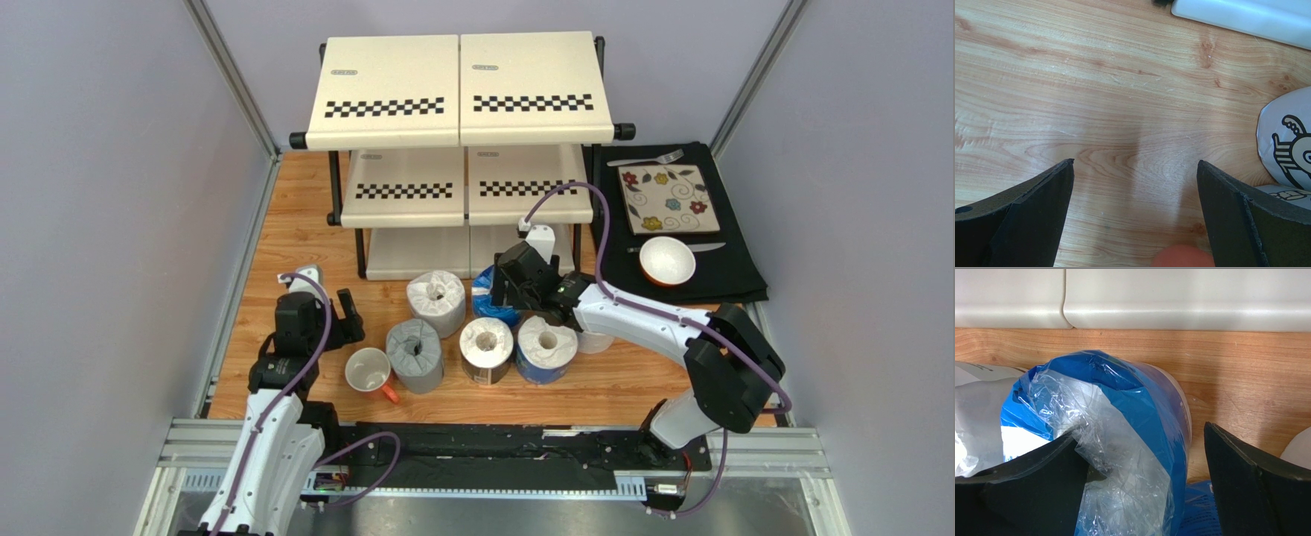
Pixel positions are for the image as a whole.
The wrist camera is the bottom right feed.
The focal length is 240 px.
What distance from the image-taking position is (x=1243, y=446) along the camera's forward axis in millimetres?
99

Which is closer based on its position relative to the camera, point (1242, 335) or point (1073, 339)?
point (1242, 335)

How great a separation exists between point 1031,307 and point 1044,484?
0.179m

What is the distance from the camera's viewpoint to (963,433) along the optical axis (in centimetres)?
14.0

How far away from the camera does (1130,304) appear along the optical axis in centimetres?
19.2

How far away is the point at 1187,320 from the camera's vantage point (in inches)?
7.48

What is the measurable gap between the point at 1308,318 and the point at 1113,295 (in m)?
0.149

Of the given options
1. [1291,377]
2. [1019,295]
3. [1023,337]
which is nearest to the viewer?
[1291,377]

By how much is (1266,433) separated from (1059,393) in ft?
0.579

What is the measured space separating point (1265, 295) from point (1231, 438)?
0.396 feet

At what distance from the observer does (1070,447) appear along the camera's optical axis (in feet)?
0.369

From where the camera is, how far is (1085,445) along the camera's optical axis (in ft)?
0.387

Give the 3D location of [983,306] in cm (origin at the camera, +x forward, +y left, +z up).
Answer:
(22.6, 13.7, 8.8)

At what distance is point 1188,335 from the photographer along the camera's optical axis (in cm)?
20.9

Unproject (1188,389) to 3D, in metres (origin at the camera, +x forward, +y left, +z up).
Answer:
(0.214, -0.051, 0.012)

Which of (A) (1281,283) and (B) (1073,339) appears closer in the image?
(A) (1281,283)

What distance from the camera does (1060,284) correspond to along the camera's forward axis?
20.6 cm
